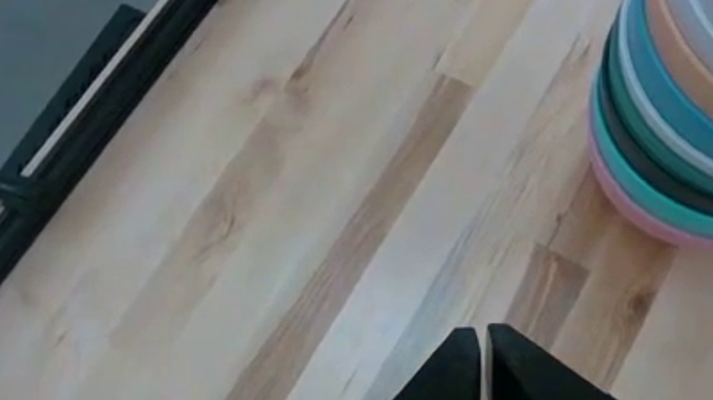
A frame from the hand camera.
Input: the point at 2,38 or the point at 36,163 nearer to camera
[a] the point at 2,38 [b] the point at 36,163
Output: [b] the point at 36,163
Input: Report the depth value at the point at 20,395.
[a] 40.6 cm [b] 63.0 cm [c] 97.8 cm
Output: [a] 40.6 cm
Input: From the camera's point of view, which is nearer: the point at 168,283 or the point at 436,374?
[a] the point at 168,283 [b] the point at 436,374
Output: [b] the point at 436,374
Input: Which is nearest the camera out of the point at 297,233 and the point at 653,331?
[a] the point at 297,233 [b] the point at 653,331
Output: [b] the point at 653,331
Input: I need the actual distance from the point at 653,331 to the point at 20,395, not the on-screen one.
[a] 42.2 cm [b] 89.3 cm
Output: [a] 42.2 cm
